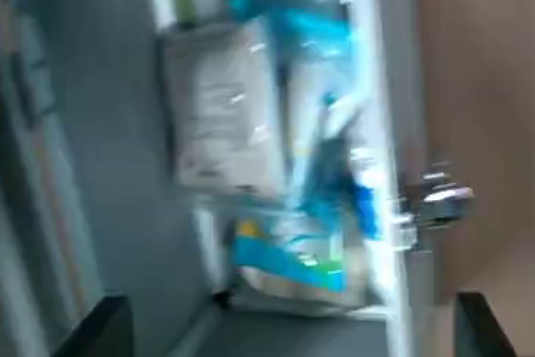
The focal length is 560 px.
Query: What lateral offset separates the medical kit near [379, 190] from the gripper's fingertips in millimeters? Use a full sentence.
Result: The horizontal offset in the image from the tool tip to the medical kit near [379, 190] is 28 mm to the right.
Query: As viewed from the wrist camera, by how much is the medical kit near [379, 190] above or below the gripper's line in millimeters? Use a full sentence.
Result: In the wrist camera image, the vertical offset of the medical kit near [379, 190] from the gripper's pointing line is 13 mm up.
